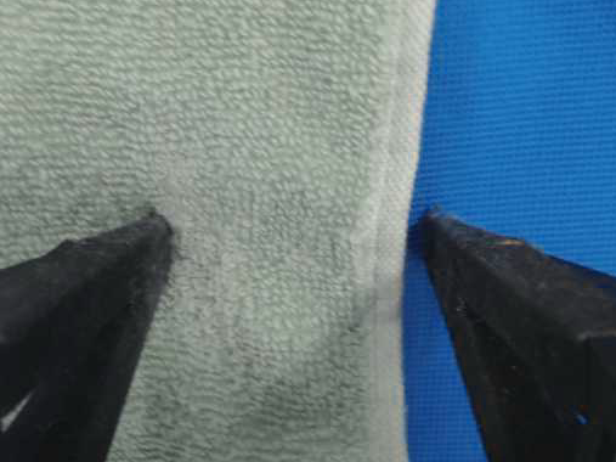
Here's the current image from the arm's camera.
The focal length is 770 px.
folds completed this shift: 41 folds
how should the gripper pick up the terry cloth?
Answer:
Pinch a fold of the fabric between the fingers and lift slowly so it doesn't slip.
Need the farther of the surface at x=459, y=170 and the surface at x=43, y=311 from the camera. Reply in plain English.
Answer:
Of the pair the surface at x=459, y=170 and the surface at x=43, y=311, the one farther out is the surface at x=459, y=170.
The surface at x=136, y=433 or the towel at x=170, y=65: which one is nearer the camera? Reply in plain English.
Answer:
The surface at x=136, y=433 and the towel at x=170, y=65 differ in depth, and the closer of them is the towel at x=170, y=65.
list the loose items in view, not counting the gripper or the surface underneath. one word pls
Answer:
Towel
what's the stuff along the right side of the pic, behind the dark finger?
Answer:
It's a blue surface with a fine woven-looking texture.
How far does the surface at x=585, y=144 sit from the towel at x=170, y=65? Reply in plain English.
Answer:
Straight-line distance, the towel at x=170, y=65 to the surface at x=585, y=144: 0.089 meters.
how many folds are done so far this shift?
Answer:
41 folds are done so far this shift.
